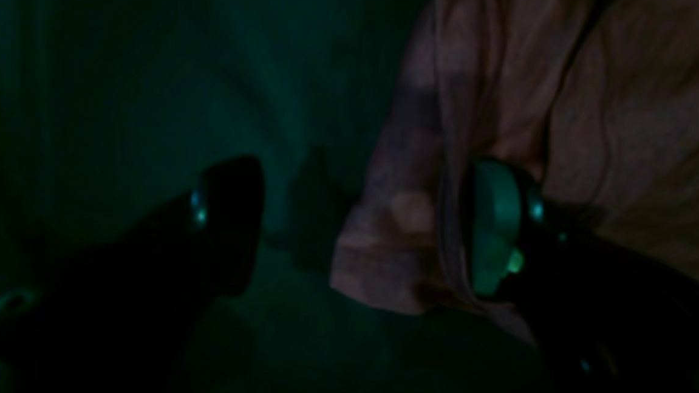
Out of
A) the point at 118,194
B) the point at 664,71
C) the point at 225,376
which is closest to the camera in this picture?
the point at 664,71

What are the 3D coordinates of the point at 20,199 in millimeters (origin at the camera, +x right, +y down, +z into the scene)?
(-225, 2, 231)

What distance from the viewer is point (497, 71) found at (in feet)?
0.354

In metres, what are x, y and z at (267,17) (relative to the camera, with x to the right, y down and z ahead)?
(-0.037, -0.081, 0.150)

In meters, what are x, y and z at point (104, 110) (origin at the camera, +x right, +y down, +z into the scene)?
(-0.136, -0.048, 0.186)

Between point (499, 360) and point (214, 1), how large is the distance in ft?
0.850

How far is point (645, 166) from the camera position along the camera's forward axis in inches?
4.46

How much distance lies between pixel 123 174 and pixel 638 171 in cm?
25.7

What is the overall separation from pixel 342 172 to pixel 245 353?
0.178 m

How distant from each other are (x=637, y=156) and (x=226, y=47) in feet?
0.580

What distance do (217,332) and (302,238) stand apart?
120mm

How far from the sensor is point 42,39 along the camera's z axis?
174 millimetres

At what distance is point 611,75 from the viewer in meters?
0.105

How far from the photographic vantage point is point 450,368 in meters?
0.225

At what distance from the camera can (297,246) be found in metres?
0.203

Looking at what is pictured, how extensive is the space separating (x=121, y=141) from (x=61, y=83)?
0.137 feet

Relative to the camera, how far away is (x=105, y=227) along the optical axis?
0.227m

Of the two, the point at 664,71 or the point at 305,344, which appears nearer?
the point at 664,71

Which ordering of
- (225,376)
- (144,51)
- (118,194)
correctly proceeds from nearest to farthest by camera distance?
(144,51) < (118,194) < (225,376)

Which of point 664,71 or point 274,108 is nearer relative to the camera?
point 664,71

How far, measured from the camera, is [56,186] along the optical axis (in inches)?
8.63

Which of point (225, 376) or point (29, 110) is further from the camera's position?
point (225, 376)

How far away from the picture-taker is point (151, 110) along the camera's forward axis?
0.181m
